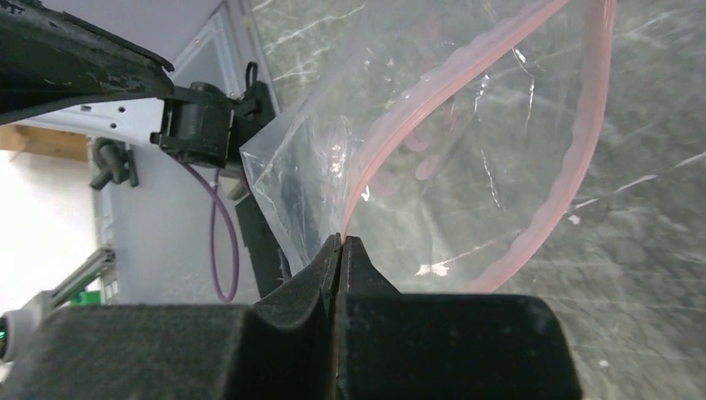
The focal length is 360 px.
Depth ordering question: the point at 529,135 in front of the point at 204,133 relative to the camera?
Yes.
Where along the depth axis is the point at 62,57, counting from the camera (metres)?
0.086
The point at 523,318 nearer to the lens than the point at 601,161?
Yes.
